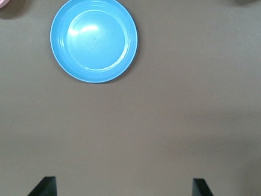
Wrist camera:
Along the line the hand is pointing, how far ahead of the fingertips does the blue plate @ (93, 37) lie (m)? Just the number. 0.401
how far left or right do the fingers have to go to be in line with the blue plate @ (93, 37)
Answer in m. left: 0.098
